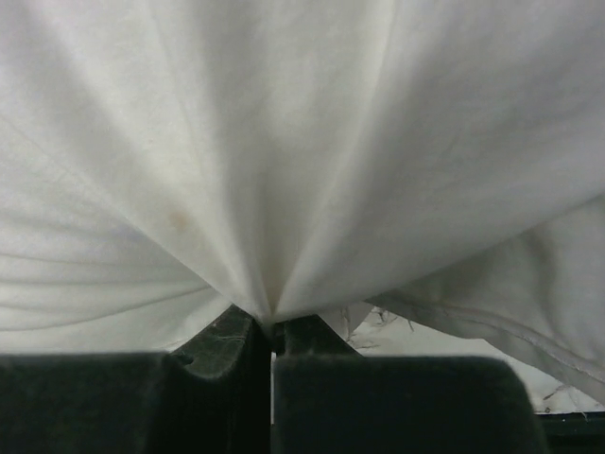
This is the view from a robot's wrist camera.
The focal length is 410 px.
[request] Give the depth of the point at (x=587, y=223) relative to the camera. Reply in plain English.
[reply] Estimated at 0.136 metres.
[request] Where along the depth axis is the point at (x=241, y=257), counting from the camera? Reply in plain English.
[reply] 0.115 metres or so.
[request] The squashy pillow at pixel (x=286, y=142) closer than 0.05 metres to the lens?
[reply] No
[request] What's farther from the viewpoint: the point at (x=164, y=99) or the point at (x=112, y=300)? Reply in plain English.
[reply] The point at (x=112, y=300) is more distant.
[request] What's the camera depth reading for the point at (x=453, y=66)? Reply in plain English.
[reply] Looks like 0.105 metres.
[request] Camera-to-point at (x=15, y=116) range? Reply in plain English.
[reply] It's 0.128 metres away.
[request] Let me know the depth of the point at (x=243, y=122). Reply in plain English.
[reply] The camera is 0.113 metres from the point at (x=243, y=122).
